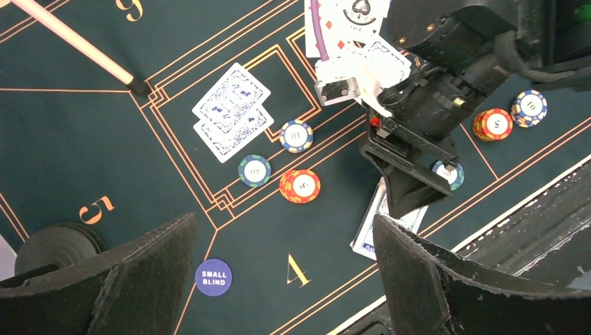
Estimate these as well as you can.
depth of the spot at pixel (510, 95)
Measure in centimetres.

39.8 cm

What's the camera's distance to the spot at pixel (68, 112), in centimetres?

39.3 cm

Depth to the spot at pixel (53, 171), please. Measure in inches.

15.4 in

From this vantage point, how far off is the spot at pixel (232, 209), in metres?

0.390 m

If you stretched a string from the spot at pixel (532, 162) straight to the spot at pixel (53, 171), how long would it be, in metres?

0.635 m

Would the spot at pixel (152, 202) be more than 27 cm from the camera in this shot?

yes

